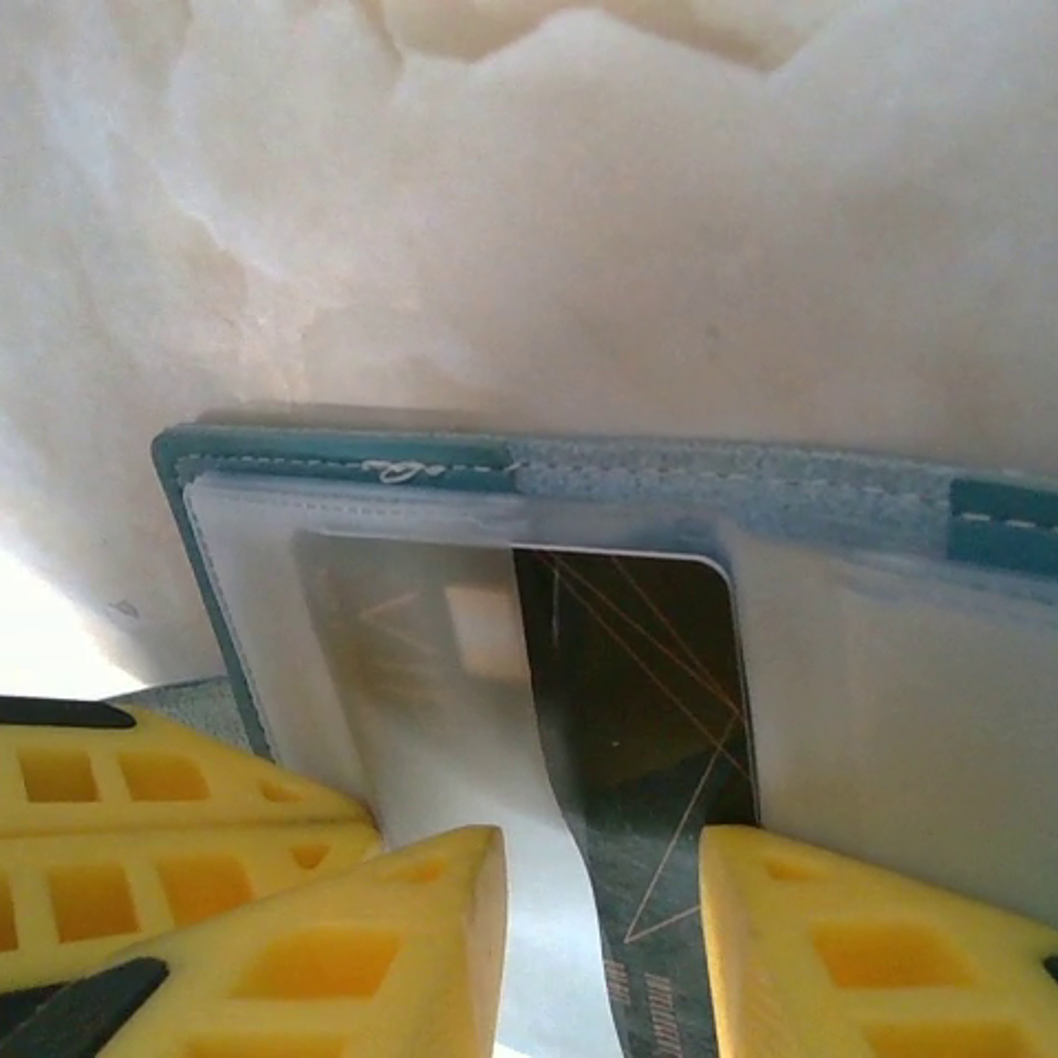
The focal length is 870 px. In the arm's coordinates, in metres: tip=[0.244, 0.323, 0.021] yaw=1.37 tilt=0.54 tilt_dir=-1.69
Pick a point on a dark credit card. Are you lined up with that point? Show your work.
Dark credit card: pixel (635, 662)
Going straight down, the gripper lands at: (633, 831)
Offset right in the picture ~ 0.000 m
Offset up in the picture ~ 0.022 m
Picture right, in the arm's axes = (cos(yaw), sin(yaw)) = (cos(1.37), sin(1.37)) = (0.199, 0.980)
Picture up, in the arm's axes = (-sin(yaw), cos(yaw)) = (-0.980, 0.199)
Move = offset right * picture right + offset up * picture up = 0.000 * (0.199, 0.980) + 0.022 * (-0.980, 0.199) = (-0.022, 0.004) m
New position = tip + move = (0.244, 0.323) + (-0.022, 0.004) = (0.222, 0.327) m
Distance to move = sqrt((-0.022)**2 + 0.004**2) = 0.022 m
Lined up (within 0.02 m)? 0.022 >= 0.02, so no
